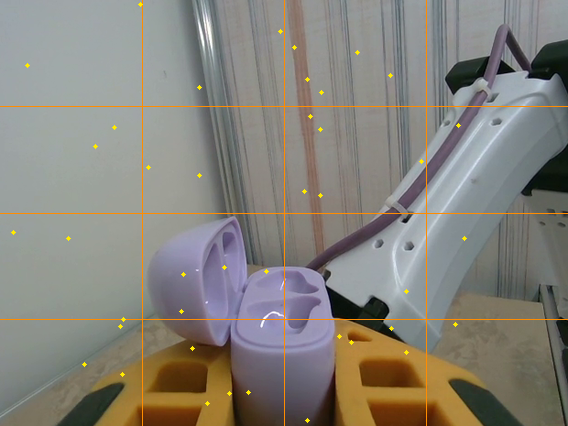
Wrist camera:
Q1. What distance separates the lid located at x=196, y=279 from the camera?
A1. roughly 67 mm

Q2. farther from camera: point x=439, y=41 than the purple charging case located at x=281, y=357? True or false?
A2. true

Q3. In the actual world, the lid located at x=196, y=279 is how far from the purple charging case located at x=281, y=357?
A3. roughly 21 mm

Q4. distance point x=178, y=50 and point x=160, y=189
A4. roughly 362 mm

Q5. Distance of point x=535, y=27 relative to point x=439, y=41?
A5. roughly 152 mm

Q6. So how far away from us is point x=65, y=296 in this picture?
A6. roughly 711 mm

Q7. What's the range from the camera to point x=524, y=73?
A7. roughly 223 mm

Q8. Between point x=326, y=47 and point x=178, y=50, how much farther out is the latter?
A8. roughly 123 mm

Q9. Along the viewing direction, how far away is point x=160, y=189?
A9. roughly 896 mm

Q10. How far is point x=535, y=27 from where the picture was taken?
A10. roughly 610 mm

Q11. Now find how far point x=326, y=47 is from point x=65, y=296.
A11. roughly 762 mm

